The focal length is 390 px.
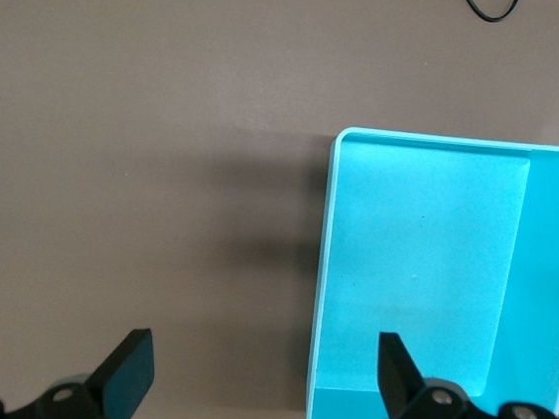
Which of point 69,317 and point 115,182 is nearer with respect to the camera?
point 115,182

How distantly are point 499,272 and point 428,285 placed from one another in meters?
0.085

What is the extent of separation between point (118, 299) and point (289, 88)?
11.92 inches

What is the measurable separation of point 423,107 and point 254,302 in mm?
285

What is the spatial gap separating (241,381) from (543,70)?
0.487m

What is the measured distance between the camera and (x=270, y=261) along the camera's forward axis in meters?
0.435

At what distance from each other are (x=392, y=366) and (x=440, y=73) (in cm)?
35.6

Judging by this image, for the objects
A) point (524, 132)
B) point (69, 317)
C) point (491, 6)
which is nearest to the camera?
point (491, 6)

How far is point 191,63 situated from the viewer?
39.3 cm

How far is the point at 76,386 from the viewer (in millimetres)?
114

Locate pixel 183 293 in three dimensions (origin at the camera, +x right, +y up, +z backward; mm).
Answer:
(-109, -95, -443)

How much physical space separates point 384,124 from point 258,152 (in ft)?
0.452

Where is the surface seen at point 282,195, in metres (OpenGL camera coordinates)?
(0.004, 0.016, -0.420)

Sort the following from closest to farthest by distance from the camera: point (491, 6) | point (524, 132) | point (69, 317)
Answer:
point (491, 6) < point (524, 132) < point (69, 317)

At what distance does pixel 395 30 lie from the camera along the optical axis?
0.385 m

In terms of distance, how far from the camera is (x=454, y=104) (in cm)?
39.9

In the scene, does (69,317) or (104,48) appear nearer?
(104,48)

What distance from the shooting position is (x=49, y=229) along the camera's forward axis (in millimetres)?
429

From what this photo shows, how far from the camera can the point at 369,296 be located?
0.442 meters

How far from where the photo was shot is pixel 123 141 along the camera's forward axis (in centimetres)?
40.9

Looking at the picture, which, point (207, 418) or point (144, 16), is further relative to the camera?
point (207, 418)

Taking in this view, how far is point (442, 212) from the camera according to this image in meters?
0.421

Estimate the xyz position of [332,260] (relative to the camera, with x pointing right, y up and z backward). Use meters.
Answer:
(0.060, -0.058, -0.433)
